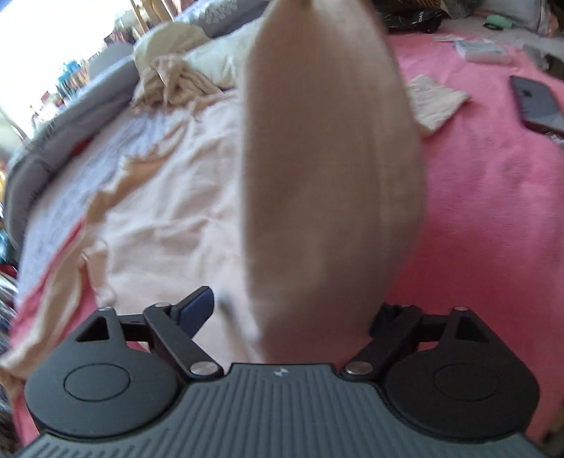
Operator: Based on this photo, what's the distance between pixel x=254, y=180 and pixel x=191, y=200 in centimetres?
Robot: The 3D distance between pixel x=254, y=180 and pixel x=191, y=200 comes to 18.9cm.
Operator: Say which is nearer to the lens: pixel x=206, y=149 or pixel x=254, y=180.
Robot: Looking at pixel x=206, y=149 and pixel x=254, y=180, the camera sits closer to pixel x=254, y=180.
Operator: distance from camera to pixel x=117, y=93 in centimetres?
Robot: The estimated depth of pixel x=117, y=93 from the camera is 65.0cm.
